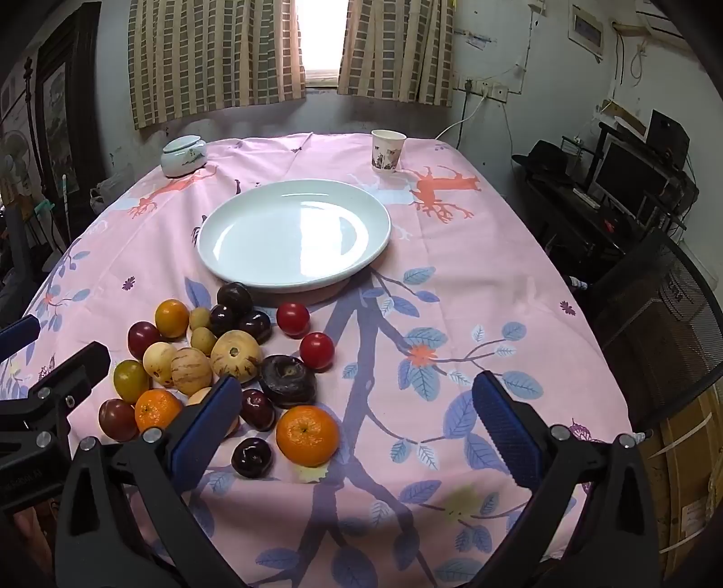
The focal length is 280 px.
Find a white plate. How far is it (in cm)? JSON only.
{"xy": [294, 235], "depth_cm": 36.5}
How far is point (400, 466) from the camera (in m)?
0.177
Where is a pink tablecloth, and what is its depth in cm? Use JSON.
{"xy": [475, 281], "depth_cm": 31.5}
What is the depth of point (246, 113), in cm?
102.3
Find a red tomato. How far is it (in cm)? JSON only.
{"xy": [317, 351], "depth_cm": 22.5}
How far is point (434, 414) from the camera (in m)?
0.207
